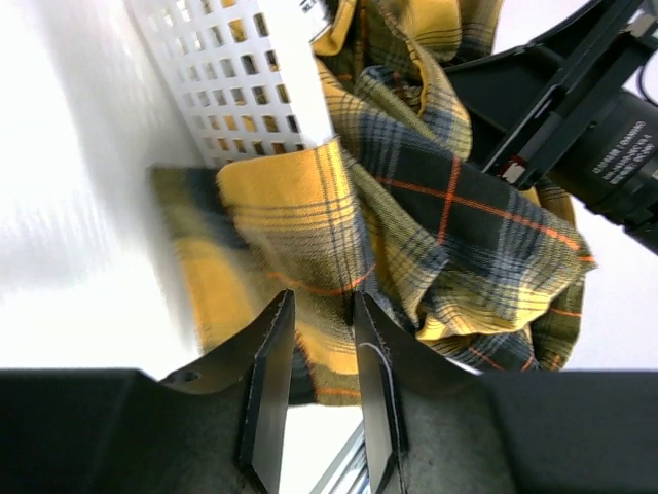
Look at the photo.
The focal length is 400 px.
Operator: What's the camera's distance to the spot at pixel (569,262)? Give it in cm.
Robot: 14.4
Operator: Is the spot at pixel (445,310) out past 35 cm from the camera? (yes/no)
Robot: no
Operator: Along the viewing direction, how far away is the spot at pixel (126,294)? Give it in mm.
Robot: 179
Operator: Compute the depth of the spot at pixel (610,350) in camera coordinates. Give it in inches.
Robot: 24.8
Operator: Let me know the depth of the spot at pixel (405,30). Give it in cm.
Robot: 23.0
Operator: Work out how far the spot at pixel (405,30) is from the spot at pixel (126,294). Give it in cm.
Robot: 20.6
